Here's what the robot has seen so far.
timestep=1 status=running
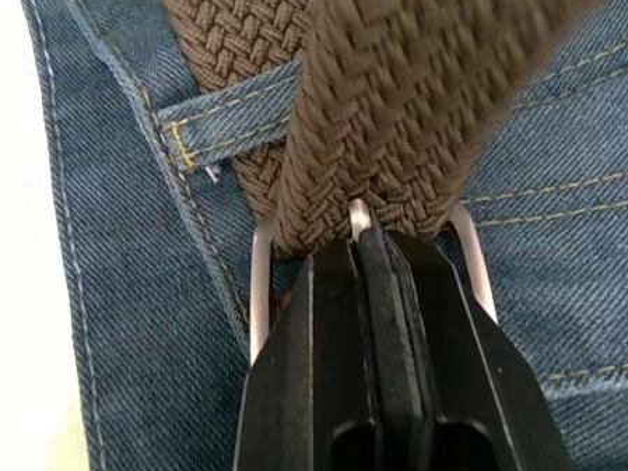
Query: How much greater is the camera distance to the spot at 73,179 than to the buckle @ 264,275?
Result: 2.6 cm
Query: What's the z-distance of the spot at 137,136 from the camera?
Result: 12.2 cm
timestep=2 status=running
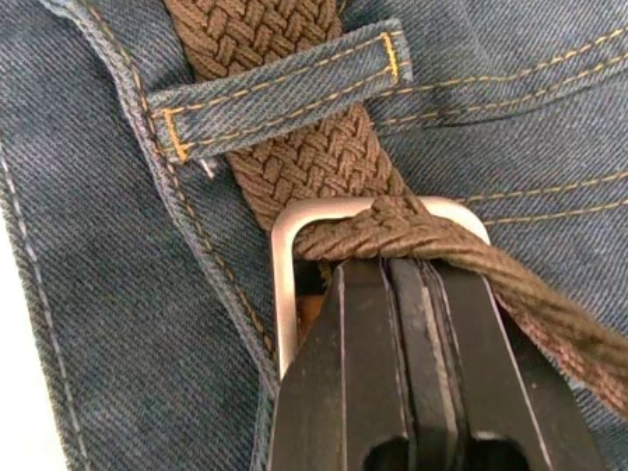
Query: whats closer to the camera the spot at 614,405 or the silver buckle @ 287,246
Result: The spot at 614,405
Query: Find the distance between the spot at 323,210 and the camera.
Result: 9.4 cm
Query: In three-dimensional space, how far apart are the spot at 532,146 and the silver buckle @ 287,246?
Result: 6.0 cm
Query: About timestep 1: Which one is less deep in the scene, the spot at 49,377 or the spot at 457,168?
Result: The spot at 457,168
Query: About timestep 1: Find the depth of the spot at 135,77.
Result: 11.4 cm
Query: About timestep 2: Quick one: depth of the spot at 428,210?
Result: 9.7 cm
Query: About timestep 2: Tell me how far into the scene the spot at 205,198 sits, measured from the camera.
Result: 10.4 cm
